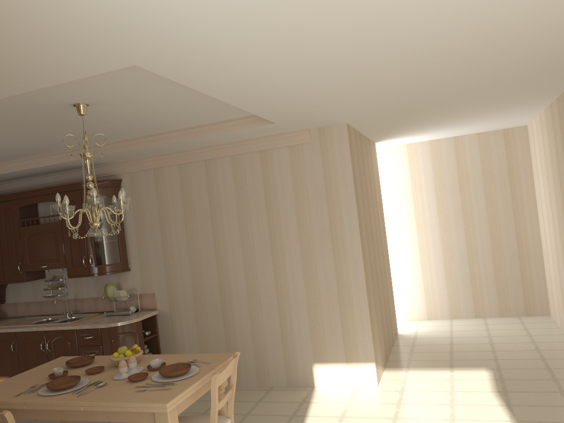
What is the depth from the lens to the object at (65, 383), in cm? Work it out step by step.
Opposite edges: (46, 385), (80, 379)
Real span across the line of sight ≈ 22.2 cm
Span in the image = √((80 - 46)² + (385 - 379)²) = 35 px
Focal length ≈ 490 px
Depth = focal length × real span / span in the image = 490 × 22.2 / 35 = 310.8 cm
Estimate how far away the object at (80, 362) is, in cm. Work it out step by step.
Opposite edges: (65, 364), (94, 357)
Real span across the line of sight ≈ 22.3 cm
Span in the image = √((94 - 65)² + (364 - 357)²) = 30 px
Depth = focal length × real span / span in the image = 490 × 22.3 / 30 = 364.2 cm
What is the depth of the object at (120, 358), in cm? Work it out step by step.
Opposite edges: (108, 359), (143, 353)
Real span across the line of sight ≈ 25.2 cm
Span in the image = √((143 - 108)² + (359 - 353)²) = 36 px
Depth = focal length × real span / span in the image = 490 × 25.2 / 36 = 343.0 cm
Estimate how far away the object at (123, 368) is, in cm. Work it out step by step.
Opposite edges: (120, 360), (122, 375)
Real span across the line of sight ≈ 10.1 cm
Span in the image = √((122 - 120)² + (375 - 360)²) = 15 px
Depth = focal length × real span / span in the image = 490 × 10.1 / 15 = 329.9 cm
